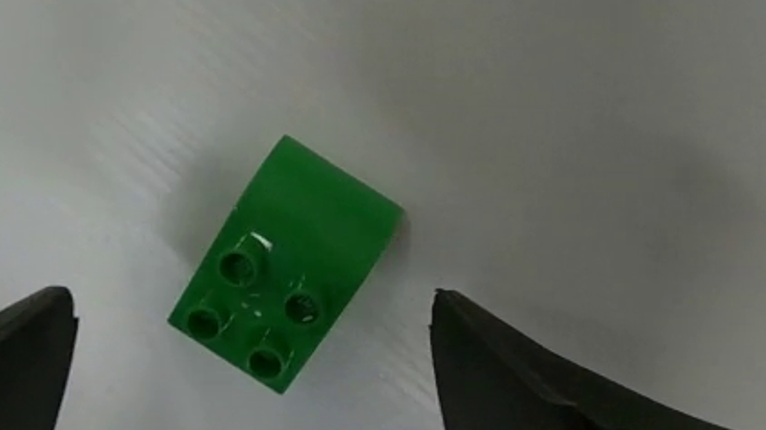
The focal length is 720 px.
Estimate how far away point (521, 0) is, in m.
0.142
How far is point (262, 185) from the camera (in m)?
0.152
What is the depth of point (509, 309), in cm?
16.3
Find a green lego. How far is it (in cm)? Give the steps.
Position in the image: (307, 231)
Edge pixels: (225, 359), (344, 173)
Apparent size = sqrt((344 - 225)^2 + (359 - 173)^2) = 221 px
Physical size ≈ 4.9 cm
Distance = focal length * physical size / apparent size = 720 * 4.9 / 221 = 16.0 cm
